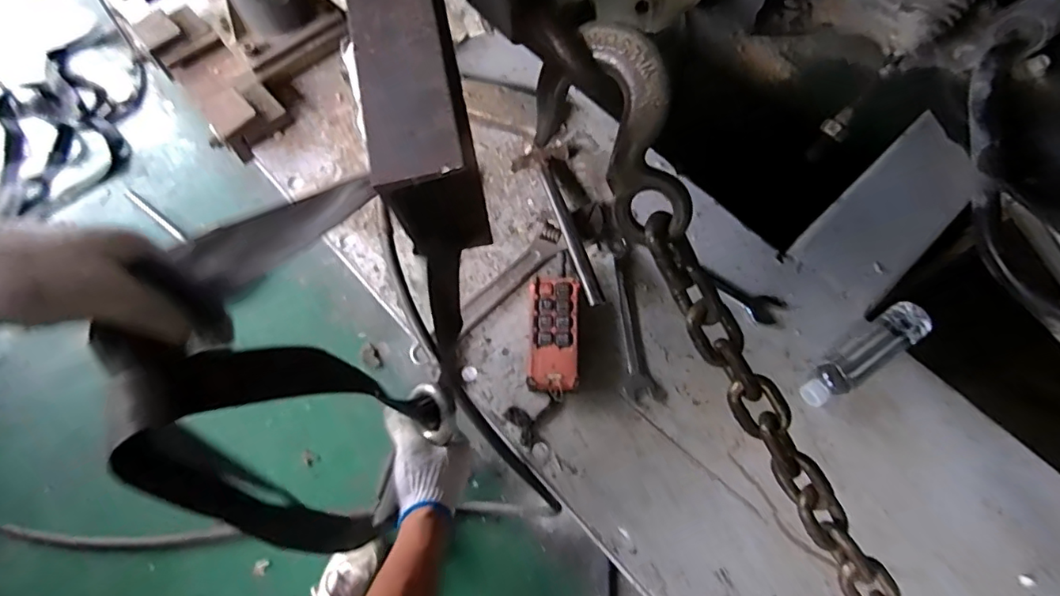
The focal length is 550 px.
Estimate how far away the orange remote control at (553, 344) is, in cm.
76.6
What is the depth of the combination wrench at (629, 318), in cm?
79.5
